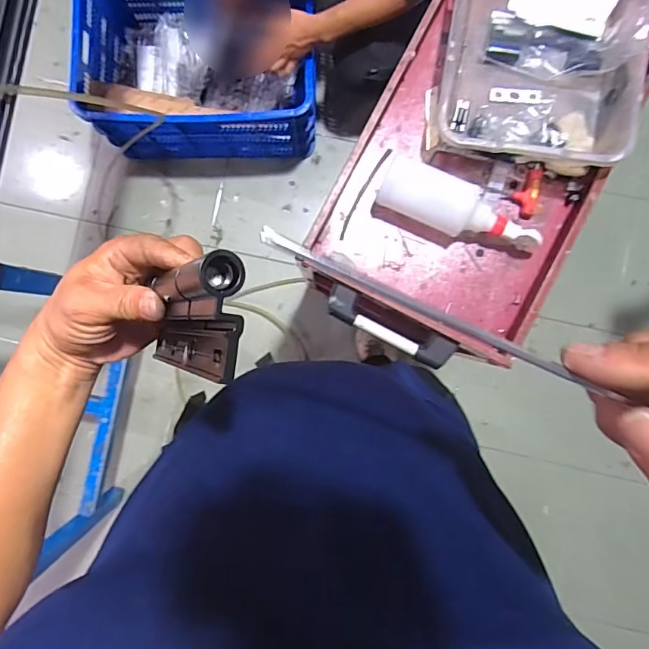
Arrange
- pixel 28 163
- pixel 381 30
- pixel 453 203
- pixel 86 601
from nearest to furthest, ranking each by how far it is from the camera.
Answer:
pixel 86 601, pixel 453 203, pixel 381 30, pixel 28 163

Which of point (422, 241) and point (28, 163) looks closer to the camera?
point (422, 241)

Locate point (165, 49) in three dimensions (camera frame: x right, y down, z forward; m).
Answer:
(-0.450, -0.777, 1.288)

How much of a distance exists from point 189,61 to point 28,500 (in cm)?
129.9

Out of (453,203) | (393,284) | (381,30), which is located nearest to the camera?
(453,203)

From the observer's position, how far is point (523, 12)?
0.743 m

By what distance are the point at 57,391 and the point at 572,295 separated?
5.178 feet

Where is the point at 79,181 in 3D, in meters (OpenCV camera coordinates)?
(-0.743, -0.435, 1.394)

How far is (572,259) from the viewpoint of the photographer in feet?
5.177

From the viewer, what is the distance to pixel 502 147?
2.229ft

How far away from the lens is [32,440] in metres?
0.337

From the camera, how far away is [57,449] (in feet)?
1.159

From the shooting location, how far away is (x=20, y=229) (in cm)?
106.8

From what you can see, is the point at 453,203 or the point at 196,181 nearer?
the point at 453,203

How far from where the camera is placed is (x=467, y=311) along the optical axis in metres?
0.764

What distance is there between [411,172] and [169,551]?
0.601 metres

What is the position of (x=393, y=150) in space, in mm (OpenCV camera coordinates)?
(111, -281, 761)

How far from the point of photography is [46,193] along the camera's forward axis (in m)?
1.348

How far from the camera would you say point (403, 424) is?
0.354 metres

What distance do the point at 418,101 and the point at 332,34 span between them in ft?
1.350

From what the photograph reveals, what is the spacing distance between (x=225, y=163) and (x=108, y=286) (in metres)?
1.177

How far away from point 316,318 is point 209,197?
487 millimetres
